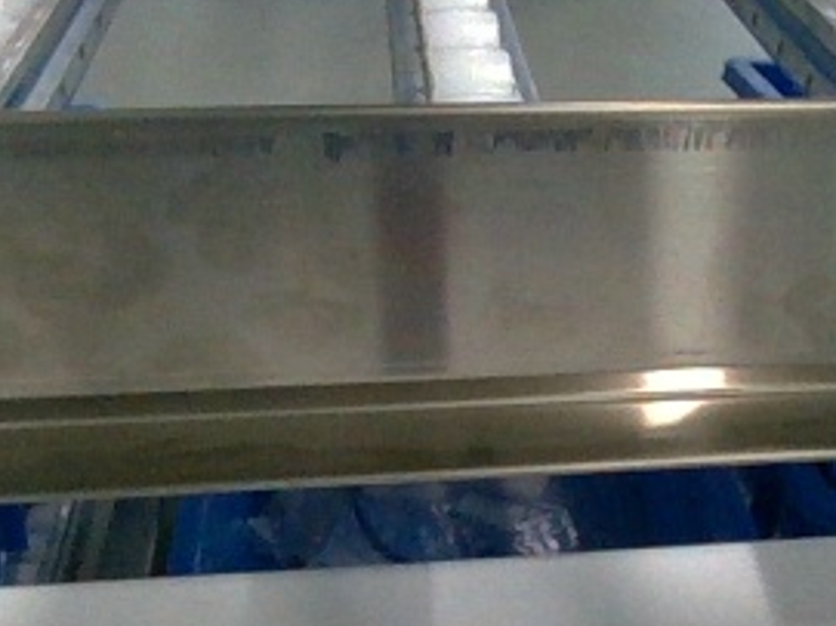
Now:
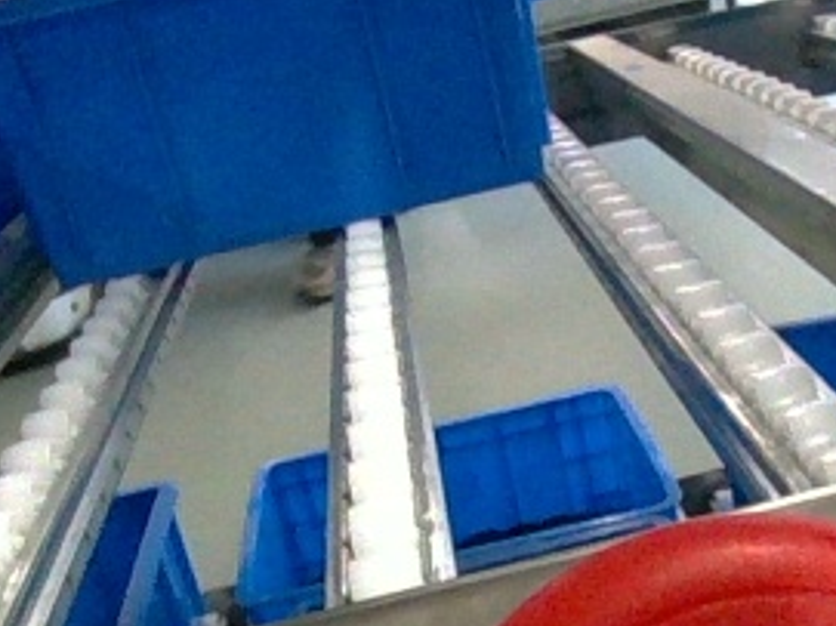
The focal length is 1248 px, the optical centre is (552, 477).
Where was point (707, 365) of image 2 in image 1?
[818, 17]
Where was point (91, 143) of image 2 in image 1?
out of view
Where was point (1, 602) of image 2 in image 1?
out of view
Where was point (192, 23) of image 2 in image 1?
out of view
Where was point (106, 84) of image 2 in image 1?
out of view
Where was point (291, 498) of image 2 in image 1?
hidden
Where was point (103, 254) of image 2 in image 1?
out of view
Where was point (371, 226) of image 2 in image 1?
out of view
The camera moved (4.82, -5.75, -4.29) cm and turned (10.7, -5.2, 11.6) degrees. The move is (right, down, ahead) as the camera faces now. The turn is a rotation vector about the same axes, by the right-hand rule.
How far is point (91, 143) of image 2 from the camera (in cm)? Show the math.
In image 1: out of view, so can't triangulate
Depth ≈ 74.2 cm
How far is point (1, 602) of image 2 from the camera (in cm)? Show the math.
In image 1: out of view, so can't triangulate
Depth ≈ 43.5 cm
